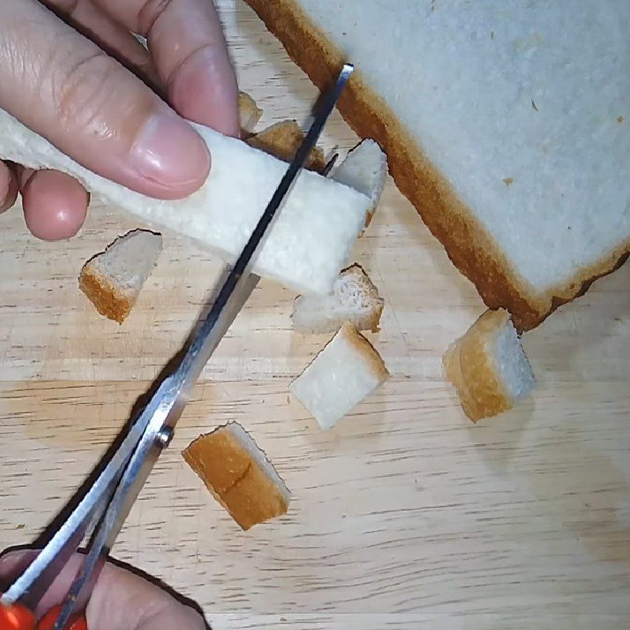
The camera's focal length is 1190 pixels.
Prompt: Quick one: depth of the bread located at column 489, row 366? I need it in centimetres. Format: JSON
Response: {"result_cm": 26}

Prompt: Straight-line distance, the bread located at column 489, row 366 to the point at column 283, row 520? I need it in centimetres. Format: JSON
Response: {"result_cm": 6}

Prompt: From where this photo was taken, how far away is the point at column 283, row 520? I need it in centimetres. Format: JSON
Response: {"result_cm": 27}

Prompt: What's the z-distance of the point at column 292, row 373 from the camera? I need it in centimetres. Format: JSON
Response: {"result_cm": 28}

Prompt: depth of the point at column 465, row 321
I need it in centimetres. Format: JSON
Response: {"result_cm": 28}

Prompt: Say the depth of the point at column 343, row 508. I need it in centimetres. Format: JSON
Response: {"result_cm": 27}

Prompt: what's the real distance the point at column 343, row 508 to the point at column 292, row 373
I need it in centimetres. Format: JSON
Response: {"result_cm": 3}

